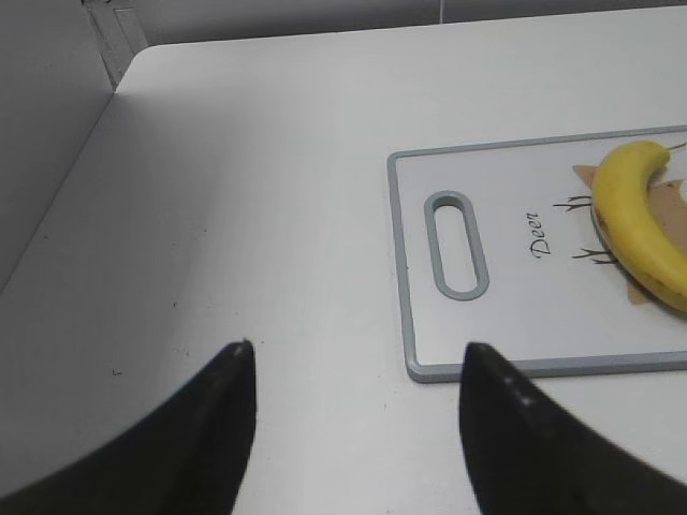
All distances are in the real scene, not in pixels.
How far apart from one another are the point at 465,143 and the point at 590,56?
190 millimetres

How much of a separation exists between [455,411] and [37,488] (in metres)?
0.303

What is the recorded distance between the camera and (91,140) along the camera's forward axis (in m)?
0.563

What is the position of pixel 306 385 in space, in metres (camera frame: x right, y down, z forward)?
(-0.025, 0.100, 0.360)

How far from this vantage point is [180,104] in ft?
1.925

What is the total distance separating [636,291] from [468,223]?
4.97 inches

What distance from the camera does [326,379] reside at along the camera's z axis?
36.1 cm

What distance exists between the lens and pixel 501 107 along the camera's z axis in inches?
20.54

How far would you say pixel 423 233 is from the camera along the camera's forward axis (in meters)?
0.425

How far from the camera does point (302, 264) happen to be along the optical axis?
1.396 feet

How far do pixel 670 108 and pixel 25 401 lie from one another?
1.937ft

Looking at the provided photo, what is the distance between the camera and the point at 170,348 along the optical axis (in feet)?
1.281

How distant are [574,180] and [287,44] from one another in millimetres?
379

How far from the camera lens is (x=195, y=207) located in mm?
481

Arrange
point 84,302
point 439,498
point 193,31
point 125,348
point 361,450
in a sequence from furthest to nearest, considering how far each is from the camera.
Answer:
point 193,31 > point 84,302 > point 125,348 > point 361,450 > point 439,498

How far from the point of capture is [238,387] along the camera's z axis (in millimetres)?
104

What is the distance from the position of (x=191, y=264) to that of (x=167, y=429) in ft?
1.215

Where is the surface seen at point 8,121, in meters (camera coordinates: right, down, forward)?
(-0.285, -0.100, 0.453)

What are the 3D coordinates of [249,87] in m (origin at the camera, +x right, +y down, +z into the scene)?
(-0.105, -0.170, 0.593)

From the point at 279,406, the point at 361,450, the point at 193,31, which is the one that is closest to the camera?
the point at 361,450

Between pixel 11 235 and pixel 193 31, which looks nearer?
pixel 11 235

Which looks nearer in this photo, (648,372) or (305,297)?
(648,372)
